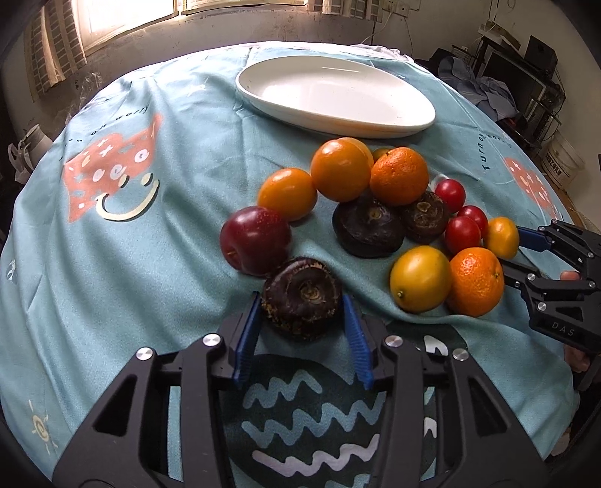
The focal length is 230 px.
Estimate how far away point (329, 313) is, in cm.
10.8
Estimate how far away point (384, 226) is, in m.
0.14
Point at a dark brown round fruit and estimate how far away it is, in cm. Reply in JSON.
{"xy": [301, 297], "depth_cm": 10.8}
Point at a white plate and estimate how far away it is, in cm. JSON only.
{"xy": [322, 94], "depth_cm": 26.1}
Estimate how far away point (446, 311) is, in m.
0.12
